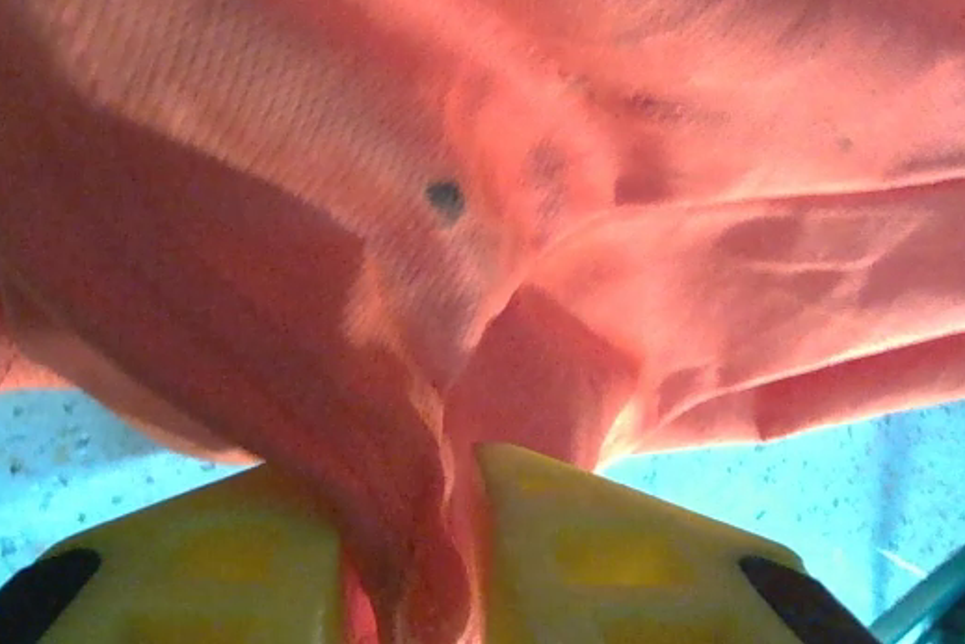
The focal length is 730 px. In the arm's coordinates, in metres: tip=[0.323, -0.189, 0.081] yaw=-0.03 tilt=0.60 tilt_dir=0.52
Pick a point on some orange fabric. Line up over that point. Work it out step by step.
Orange fabric: at (426, 142)
Spot straight below the gripper: (416, 481)
Gap right in the image ~ 0.009 m
Gap up in the image ~ 0.042 m
Image right, in the arm's axes = (cos(yaw), sin(yaw)) = (cos(-0.03), sin(-0.03)) = (1.000, -0.030)
Image up, in the arm's axes = (-sin(yaw), cos(yaw)) = (0.030, 1.000)
Move = gap right * image right + gap up * image up = 0.009 * (1.000, -0.030) + 0.042 * (0.030, 1.000) = (0.010, 0.042) m
New position = tip + move = (0.323, -0.189) + (0.010, 0.042) = (0.333, -0.147) m
Length of the move = sqrt(0.010**2 + 0.042**2) = 0.043 m
Already lined up (within 0.02 m)? 0.043 >= 0.02, so no
